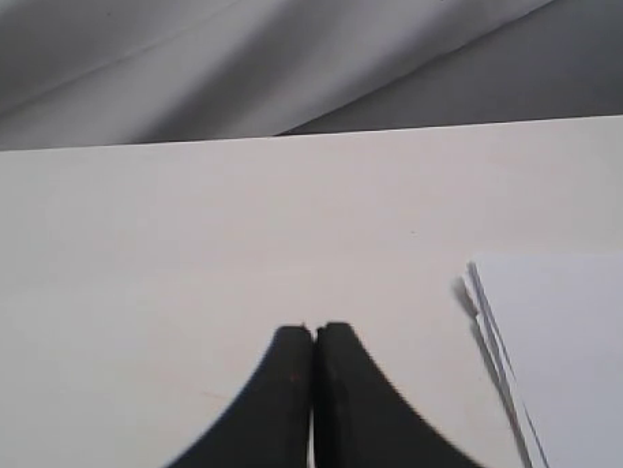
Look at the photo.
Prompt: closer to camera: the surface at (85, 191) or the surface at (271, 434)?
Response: the surface at (271, 434)

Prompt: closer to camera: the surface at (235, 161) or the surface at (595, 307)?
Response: the surface at (595, 307)

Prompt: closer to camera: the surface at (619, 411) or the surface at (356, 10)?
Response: the surface at (619, 411)

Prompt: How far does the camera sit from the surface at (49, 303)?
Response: 47.9 centimeters

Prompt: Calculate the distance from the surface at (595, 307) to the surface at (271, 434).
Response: 40.3 centimeters

